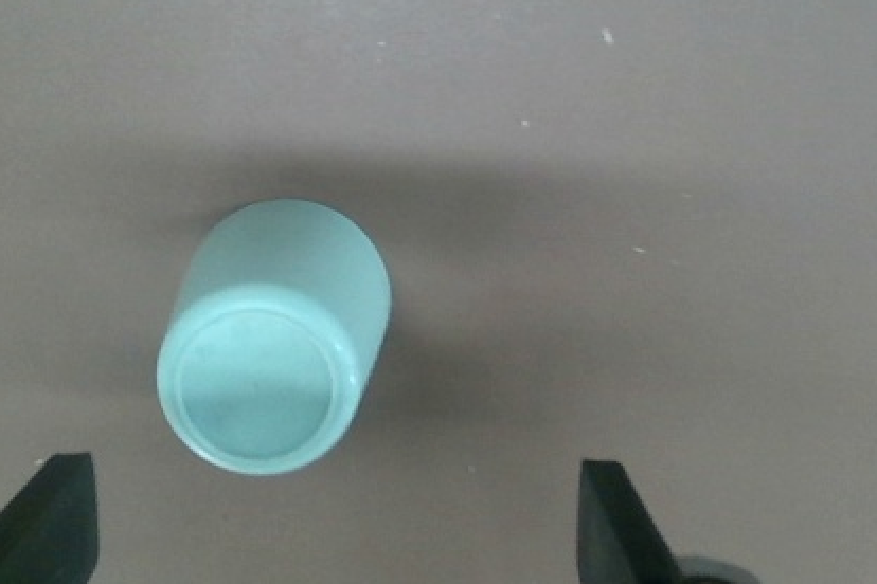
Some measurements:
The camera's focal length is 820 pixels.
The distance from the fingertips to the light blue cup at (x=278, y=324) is sixty-four millimetres.
